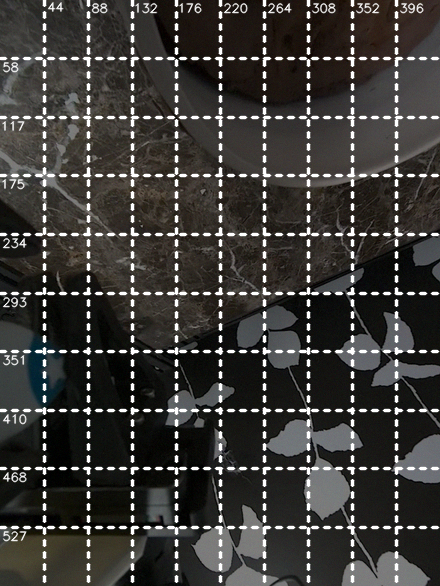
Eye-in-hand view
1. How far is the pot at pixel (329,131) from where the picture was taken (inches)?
8.7
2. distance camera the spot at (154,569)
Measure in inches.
5.4
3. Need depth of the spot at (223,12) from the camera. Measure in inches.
7.2
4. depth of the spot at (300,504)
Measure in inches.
22.6
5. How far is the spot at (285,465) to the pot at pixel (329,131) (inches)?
23.6
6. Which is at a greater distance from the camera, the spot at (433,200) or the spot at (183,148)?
spot at (433,200)
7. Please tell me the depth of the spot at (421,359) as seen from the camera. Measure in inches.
25.1
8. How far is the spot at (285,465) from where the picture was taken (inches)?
24.2
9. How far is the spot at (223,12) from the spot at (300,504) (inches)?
26.9
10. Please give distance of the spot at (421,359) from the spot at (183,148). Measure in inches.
22.3
